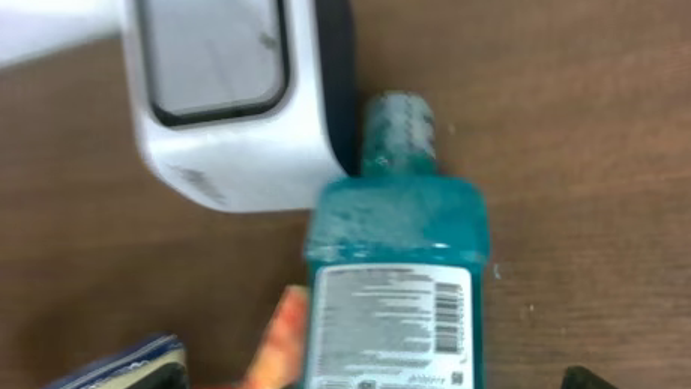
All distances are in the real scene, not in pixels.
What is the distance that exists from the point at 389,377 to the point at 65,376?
0.740ft

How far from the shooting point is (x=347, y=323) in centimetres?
16.8

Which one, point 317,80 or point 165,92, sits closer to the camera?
point 317,80

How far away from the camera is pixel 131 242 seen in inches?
11.62

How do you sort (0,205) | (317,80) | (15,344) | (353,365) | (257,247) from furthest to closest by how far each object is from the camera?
(0,205), (15,344), (257,247), (317,80), (353,365)

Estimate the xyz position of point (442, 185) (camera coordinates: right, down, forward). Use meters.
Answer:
(0.036, -0.003, 0.180)

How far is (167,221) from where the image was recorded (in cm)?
28.9

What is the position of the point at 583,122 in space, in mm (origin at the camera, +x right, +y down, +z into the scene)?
(107, -32, 213)

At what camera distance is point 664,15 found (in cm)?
21.1

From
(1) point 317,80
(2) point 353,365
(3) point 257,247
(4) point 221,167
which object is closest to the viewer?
(2) point 353,365

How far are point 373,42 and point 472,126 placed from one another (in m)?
0.075

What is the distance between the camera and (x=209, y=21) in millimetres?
208

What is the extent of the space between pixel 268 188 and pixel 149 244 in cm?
10.3

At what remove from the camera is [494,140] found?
8.91 inches

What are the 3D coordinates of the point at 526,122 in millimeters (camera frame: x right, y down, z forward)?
(84, -33, 223)

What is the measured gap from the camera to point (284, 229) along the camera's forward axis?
10.12 inches

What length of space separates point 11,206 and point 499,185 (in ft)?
1.065

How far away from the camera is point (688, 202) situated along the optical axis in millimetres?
189

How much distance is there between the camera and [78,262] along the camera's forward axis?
30.7 cm

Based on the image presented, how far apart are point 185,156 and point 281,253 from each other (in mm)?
71

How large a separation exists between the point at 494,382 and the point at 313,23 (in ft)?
0.539

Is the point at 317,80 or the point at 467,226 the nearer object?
the point at 467,226
